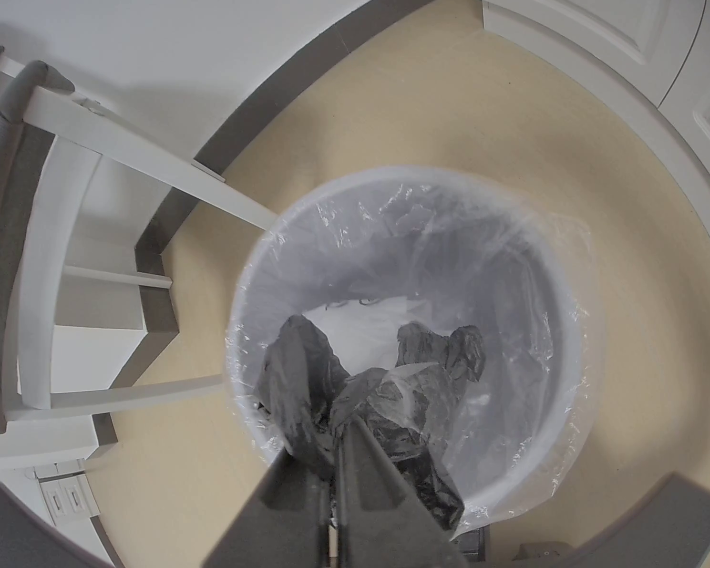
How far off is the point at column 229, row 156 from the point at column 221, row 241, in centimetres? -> Around 23.6 cm, point to point.
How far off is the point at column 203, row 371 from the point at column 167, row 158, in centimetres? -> Around 51.6 cm, point to point.
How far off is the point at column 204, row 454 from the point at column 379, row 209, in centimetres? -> Around 70.4 cm, point to point.
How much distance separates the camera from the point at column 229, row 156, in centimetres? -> Roughly 55.5 cm.
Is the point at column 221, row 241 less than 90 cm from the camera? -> yes
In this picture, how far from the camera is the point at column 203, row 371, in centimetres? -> It's 50.6 cm away.
